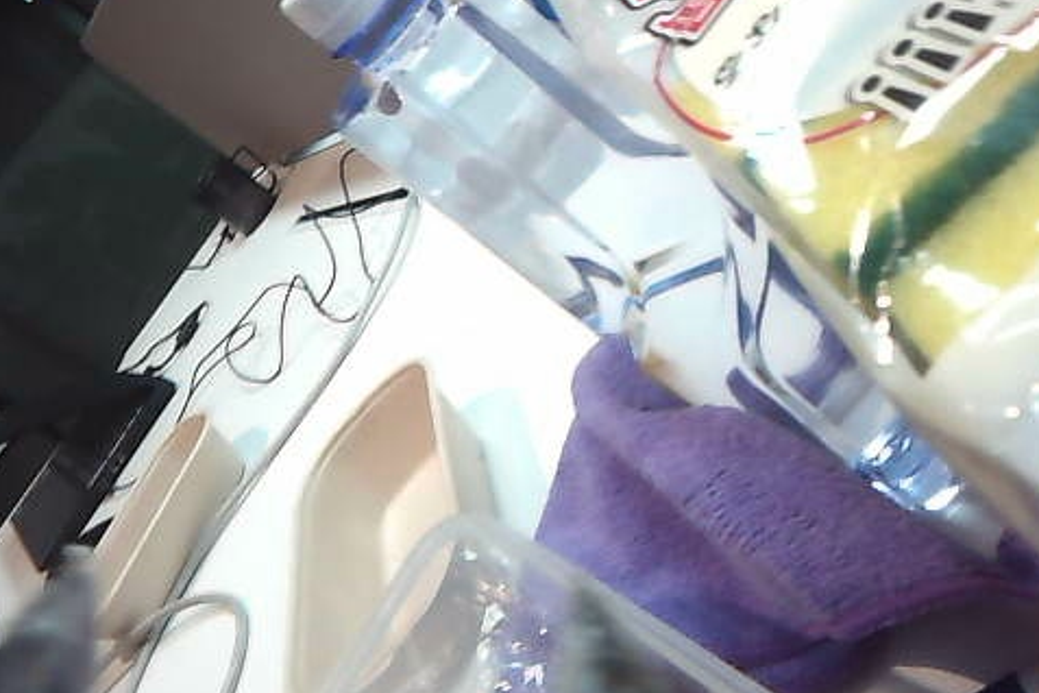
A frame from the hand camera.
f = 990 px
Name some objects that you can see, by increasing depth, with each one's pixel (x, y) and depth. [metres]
1. beige plastic tray: [194, 469], 0.769 m
2. black cable: [242, 332], 1.095 m

